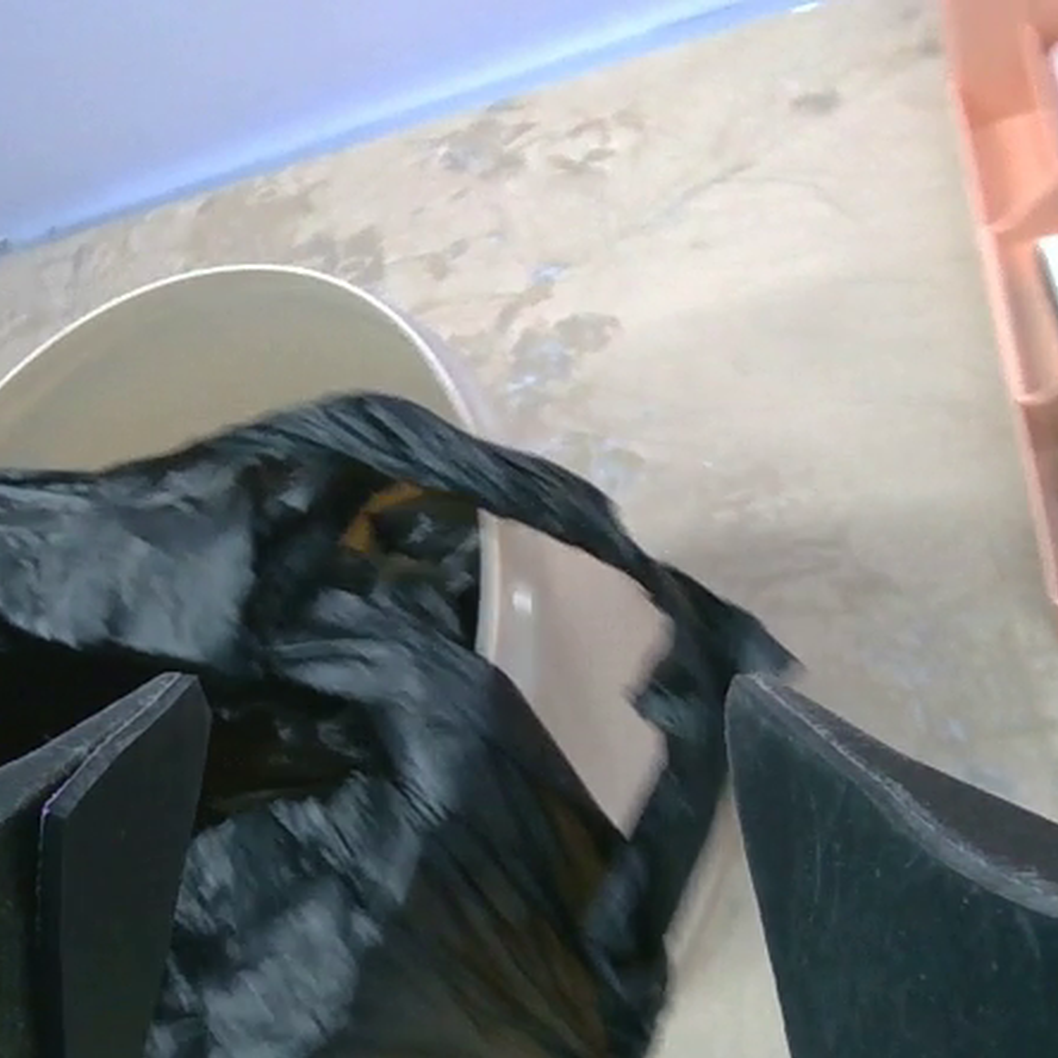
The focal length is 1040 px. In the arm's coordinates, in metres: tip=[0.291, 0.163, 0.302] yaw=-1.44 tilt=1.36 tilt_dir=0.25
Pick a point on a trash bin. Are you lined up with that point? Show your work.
Trash bin: at (227, 344)
Spot straight below the gripper: (644, 803)
Error right in the image ≈ -0.117 m
Error up in the image ≈ 0.148 m
Image right, in the arm's axes = (cos(yaw), sin(yaw)) = (cos(-1.44), sin(-1.44)) = (0.130, -0.991)
Image up, in the arm's axes = (-sin(yaw), cos(yaw)) = (0.991, 0.130)
Move = error right × image right + error up × image up = -0.117 × (0.130, -0.991) + 0.148 × (0.991, 0.130) = (0.131, 0.135) m
Goal = tip + move = (0.291, 0.163) + (0.131, 0.135) = (0.422, 0.298) m
Distance to move = √(0.131² + 0.135²) = 0.188 m
Lined up (within 0.02 m)? 0.188 ≥ 0.02, so no
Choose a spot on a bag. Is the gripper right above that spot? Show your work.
Bag: at (415, 982)
Spot straight below the gripper: (644, 803)
Error right in the image ≈ -0.038 m
Error up in the image ≈ -0.035 m
Image right, in the arm's axes = (cos(yaw), sin(yaw)) = (cos(-1.44), sin(-1.44)) = (0.130, -0.991)
Image up, in the arm's axes = (-sin(yaw), cos(yaw)) = (0.991, 0.130)
Move = error right × image right + error up × image up = -0.038 × (0.130, -0.991) + (-0.035) × (0.991, 0.130) = (-0.040, 0.033) m
Goal = tip + move = (0.291, 0.163) + (-0.040, 0.033) = (0.251, 0.196) m
Distance to move = √((-0.040)² + 0.033²) = 0.052 m
Lined up (within 0.02 m)? 0.052 ≥ 0.02, so no
